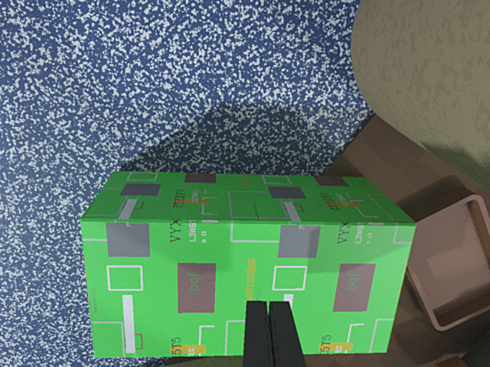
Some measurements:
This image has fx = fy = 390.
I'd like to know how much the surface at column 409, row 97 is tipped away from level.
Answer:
87 deg
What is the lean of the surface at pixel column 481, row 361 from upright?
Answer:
3 deg
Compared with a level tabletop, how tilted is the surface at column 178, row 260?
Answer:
0 deg
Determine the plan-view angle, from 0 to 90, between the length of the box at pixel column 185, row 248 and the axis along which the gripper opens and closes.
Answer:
2 deg
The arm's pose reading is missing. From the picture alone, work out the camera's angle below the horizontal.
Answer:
69 deg
